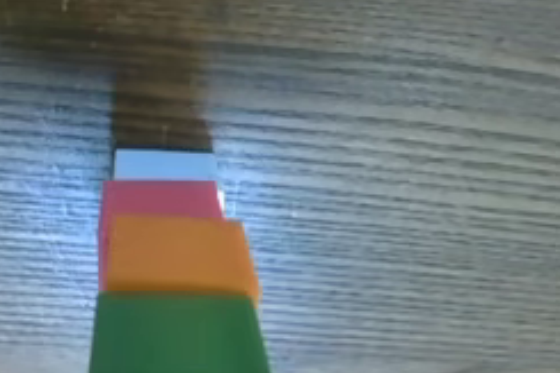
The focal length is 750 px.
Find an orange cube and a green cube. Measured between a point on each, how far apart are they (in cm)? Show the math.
Orange cube: pixel (172, 252), depth ~ 12.7 cm
Green cube: pixel (177, 342), depth ~ 10.9 cm
Difference in the image plane ~ 1.3 cm
Depth difference = 12.7 - 10.9 = 1.8 cm
Distance = sqrt(difference in the image plane**2 + depth difference**2) = sqrt(1.3**2 + 1.8**2) = 2.2 cm
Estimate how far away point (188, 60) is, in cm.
18.6
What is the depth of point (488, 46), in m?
0.188
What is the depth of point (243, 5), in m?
0.181
